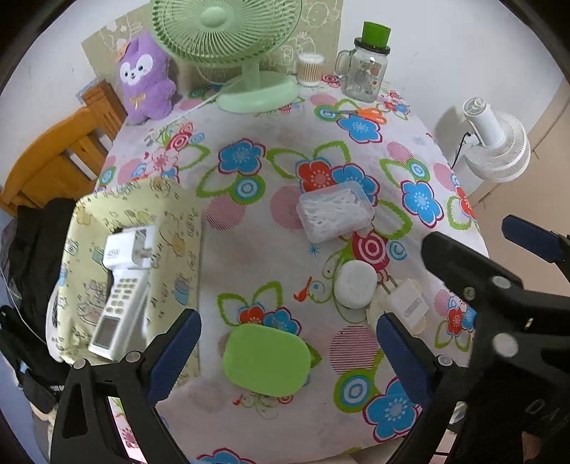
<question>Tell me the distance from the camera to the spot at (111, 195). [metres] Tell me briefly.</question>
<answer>Close to 0.185 m.</answer>
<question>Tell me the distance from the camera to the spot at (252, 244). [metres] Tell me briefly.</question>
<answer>Close to 0.264 m.</answer>
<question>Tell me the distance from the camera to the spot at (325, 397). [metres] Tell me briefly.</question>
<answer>Close to 0.202 m.</answer>
